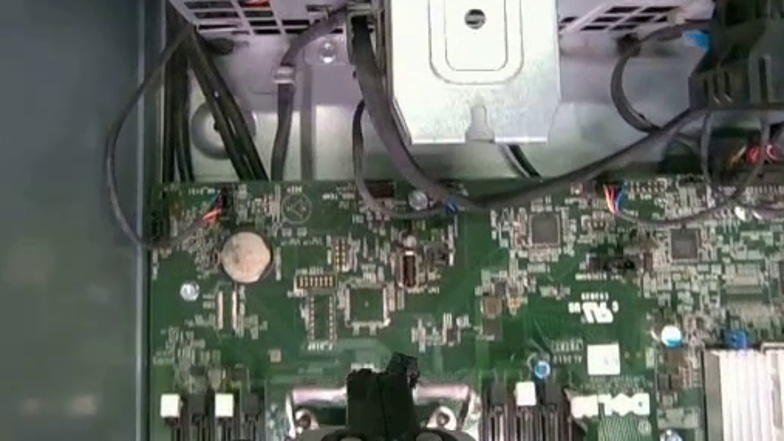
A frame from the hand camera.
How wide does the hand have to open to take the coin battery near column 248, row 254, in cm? Maybe 2 cm.
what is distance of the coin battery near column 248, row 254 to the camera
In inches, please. I'd estimate 10 in.
